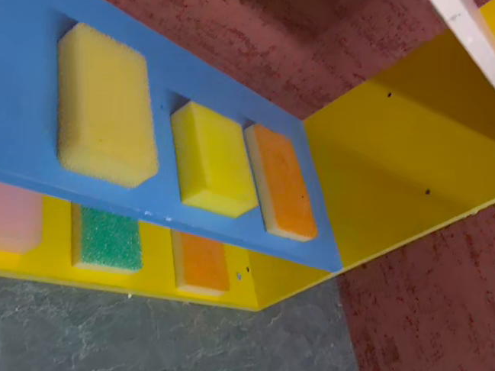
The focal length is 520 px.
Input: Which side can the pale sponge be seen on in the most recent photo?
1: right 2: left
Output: 2
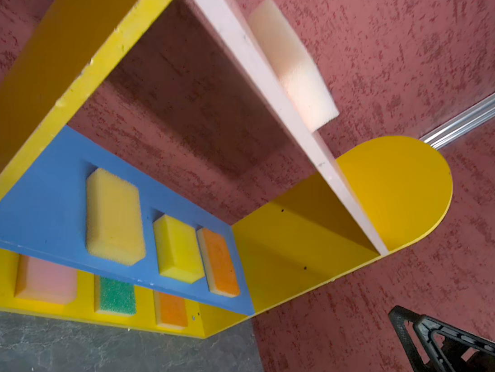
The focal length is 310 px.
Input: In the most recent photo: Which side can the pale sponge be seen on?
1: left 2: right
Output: 1
